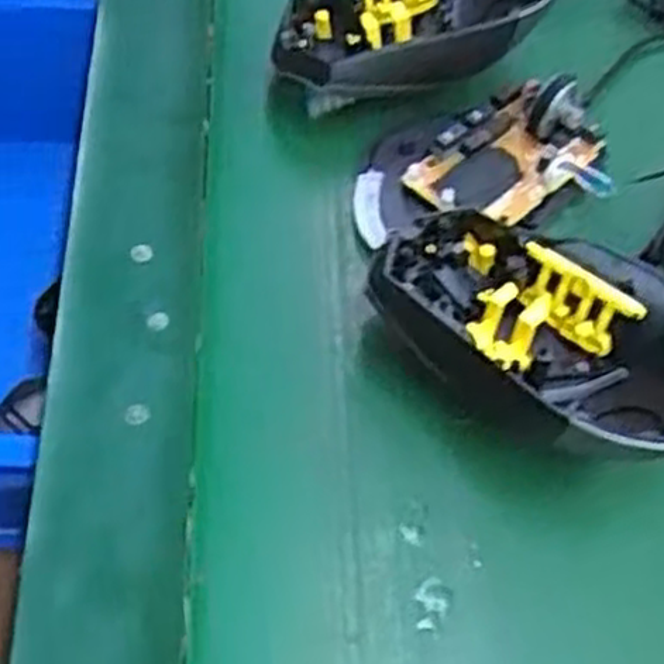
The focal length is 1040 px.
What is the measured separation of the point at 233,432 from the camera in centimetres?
35.1

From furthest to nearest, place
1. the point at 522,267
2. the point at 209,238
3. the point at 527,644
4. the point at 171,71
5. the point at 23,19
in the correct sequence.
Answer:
the point at 23,19, the point at 171,71, the point at 209,238, the point at 522,267, the point at 527,644

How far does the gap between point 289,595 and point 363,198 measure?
0.16 metres

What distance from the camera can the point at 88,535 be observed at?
32.1 centimetres

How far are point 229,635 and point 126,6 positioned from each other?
0.921ft

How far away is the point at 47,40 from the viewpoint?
78.1cm

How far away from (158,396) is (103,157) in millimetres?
110

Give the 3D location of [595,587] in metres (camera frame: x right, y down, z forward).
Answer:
(0.081, 0.079, 0.327)

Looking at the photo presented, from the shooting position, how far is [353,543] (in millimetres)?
332

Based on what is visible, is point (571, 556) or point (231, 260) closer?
point (571, 556)

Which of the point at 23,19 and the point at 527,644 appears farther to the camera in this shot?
the point at 23,19

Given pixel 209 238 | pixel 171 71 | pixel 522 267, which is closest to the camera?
pixel 522 267

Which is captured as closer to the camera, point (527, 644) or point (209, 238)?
point (527, 644)

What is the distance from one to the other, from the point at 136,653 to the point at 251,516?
0.187ft

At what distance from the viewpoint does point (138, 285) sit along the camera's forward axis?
0.37m

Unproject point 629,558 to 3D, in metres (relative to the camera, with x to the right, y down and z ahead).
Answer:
(0.093, 0.071, 0.332)

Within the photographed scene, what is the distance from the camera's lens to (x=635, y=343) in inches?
13.79

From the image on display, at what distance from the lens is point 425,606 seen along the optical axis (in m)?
0.32

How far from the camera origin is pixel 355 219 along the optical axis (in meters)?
0.40

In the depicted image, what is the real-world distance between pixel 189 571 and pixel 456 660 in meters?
0.09

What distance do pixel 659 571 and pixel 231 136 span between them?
0.23 meters

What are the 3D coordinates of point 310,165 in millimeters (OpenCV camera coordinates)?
(-9, -67, 421)

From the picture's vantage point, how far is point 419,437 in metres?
0.35
